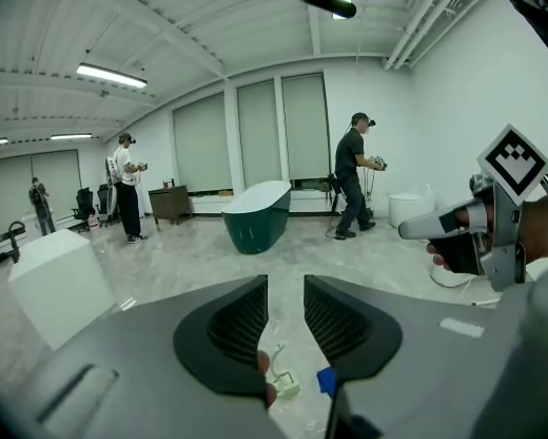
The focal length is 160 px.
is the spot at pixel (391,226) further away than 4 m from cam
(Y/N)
N.

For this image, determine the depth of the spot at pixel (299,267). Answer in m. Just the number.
1.423

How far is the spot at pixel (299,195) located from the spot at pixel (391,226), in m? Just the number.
1.524

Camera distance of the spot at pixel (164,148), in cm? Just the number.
309.9

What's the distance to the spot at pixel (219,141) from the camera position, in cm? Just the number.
283.4

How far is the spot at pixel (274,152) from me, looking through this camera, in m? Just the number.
2.661

